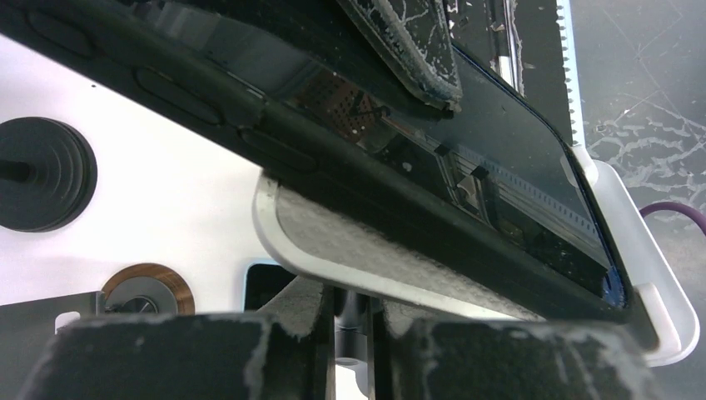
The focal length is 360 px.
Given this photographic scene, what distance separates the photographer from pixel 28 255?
34.8 centimetres

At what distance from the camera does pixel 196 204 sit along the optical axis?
1.161 feet

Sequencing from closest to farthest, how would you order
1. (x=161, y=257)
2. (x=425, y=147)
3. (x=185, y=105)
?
1. (x=185, y=105)
2. (x=425, y=147)
3. (x=161, y=257)

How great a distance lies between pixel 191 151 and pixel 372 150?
0.334 metres

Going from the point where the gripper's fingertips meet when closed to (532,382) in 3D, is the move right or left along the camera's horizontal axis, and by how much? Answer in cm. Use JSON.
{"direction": "right", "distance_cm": 1.7}

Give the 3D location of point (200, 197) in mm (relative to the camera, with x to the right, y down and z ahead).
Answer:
(-156, -3, 354)

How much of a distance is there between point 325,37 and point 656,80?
435 mm

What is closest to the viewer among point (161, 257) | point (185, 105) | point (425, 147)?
point (185, 105)

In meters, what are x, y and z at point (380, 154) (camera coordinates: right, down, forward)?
(0.004, -0.009, 0.072)

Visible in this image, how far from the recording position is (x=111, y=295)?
13.38 inches

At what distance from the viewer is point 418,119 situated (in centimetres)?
8.3

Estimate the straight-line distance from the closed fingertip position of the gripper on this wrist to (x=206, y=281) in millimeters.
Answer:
255

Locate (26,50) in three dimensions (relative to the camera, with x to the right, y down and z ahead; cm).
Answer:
(-33.4, -15.1, 35.9)

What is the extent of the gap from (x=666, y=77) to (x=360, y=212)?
1.466 feet

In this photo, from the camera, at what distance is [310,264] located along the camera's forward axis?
6.9 centimetres

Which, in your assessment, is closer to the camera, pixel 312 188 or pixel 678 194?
pixel 312 188

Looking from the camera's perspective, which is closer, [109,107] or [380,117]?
[380,117]

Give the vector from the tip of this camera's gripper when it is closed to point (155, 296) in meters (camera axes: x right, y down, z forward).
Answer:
(-0.191, 0.072, 0.190)

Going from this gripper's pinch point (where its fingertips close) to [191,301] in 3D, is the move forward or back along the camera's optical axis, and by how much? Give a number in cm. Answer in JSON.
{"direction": "forward", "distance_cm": 19.8}

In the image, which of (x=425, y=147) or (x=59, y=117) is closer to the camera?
(x=425, y=147)

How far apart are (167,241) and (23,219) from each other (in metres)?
0.132

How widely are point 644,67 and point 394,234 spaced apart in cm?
43.0

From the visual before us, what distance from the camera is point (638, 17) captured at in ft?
1.206

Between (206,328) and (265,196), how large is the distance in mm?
38

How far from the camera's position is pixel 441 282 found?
79 mm

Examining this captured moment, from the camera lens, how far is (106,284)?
0.345 metres

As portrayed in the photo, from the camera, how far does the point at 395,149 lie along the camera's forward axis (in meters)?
0.075
